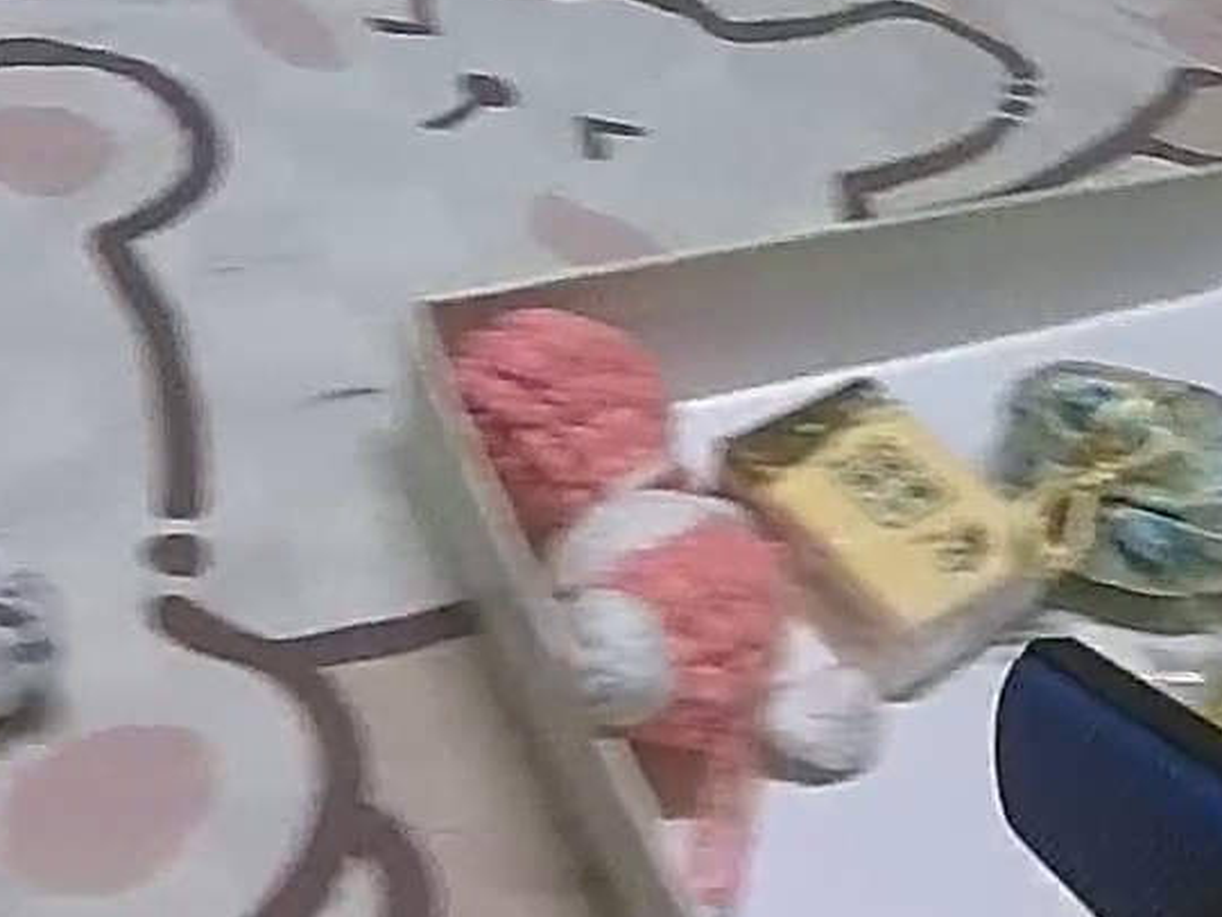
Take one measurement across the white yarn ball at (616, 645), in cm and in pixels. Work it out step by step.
Actual size ≈ 2.6 cm
Edges: (605, 590), (633, 728)
Apparent size = √((633 − 605)² + (728 − 590)²) = 141 px
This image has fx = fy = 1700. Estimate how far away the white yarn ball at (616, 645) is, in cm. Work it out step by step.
Distance from the camera = focal length × actual size / apparent size = 1700 × 2.6 / 141 = 31.3 cm
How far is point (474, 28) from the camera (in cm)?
58.1
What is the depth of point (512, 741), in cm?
36.1
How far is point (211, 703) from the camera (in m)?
0.357
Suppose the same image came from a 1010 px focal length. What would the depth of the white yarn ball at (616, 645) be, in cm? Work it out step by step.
Distance from the camera = focal length × actual size / apparent size = 1010 × 2.6 / 141 = 18.6 cm
